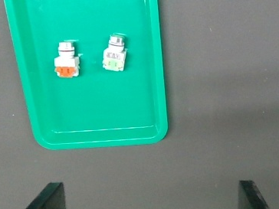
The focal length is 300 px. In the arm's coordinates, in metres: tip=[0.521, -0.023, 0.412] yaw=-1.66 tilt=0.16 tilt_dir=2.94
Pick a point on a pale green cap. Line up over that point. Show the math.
Pale green cap: pixel (116, 52)
Spot straight below the gripper: (169, 68)
Offset right in the image ≈ -0.096 m
Offset up in the image ≈ 0.037 m
Image right, in the arm's axes = (cos(yaw), sin(yaw)) = (cos(-1.66), sin(-1.66)) = (-0.089, -0.996)
Image up, in the arm's axes = (-sin(yaw), cos(yaw)) = (0.996, -0.089)
Move = offset right × image right + offset up × image up = -0.096 × (-0.089, -0.996) + 0.037 × (0.996, -0.089) = (0.045, 0.092) m
Target = tip + move = (0.521, -0.023) + (0.045, 0.092) = (0.566, 0.069) m
Length of the move = √(0.045² + 0.092²) = 0.102 m
Lined up before moving (within 0.02 m)? 0.102 ≥ 0.02, so no
